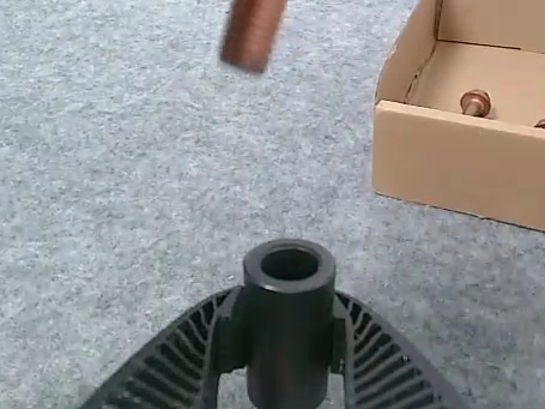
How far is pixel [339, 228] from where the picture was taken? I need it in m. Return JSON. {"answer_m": 0.315}
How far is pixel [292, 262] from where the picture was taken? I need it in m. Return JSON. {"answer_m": 0.125}
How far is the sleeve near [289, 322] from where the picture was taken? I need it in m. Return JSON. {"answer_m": 0.113}
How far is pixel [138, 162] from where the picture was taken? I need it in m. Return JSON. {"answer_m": 0.372}
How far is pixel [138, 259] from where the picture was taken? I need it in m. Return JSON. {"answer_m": 0.316}
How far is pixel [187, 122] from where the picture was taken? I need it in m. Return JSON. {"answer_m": 0.395}
